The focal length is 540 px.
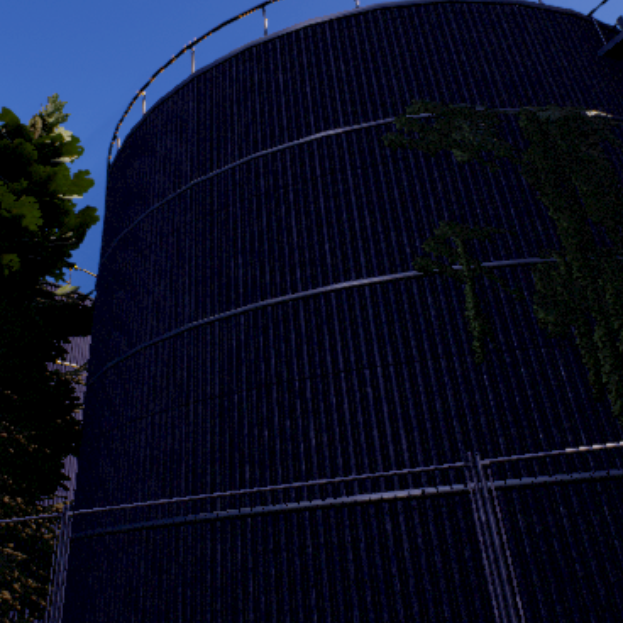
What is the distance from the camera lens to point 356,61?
10.3m

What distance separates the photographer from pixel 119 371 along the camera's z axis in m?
11.2

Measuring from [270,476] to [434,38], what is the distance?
8.68m

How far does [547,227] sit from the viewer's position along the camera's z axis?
28.9 feet

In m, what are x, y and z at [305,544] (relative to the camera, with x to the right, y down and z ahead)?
(-0.08, 3.08, 7.80)

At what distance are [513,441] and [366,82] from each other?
6.83 m

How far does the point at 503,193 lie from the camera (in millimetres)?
8963

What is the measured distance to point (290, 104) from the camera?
408 inches

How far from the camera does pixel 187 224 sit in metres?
10.7

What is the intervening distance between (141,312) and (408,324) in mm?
5580

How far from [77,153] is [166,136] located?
735 centimetres

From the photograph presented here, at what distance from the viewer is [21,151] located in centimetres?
1558

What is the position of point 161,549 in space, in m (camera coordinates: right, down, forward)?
(-2.34, 3.63, 8.98)

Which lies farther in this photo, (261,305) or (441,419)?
(261,305)

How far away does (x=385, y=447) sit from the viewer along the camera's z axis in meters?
7.84

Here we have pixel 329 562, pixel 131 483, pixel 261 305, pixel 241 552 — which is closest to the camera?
pixel 329 562

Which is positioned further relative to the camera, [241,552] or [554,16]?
[554,16]

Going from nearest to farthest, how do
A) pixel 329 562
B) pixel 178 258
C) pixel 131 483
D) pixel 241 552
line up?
pixel 329 562 → pixel 241 552 → pixel 131 483 → pixel 178 258

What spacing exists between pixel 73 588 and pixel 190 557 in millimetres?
4098

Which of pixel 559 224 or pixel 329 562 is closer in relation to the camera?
pixel 329 562

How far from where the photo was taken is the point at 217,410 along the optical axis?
356 inches

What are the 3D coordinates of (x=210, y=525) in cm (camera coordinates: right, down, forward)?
(-150, 311, 852)

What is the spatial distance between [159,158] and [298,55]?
3926 mm
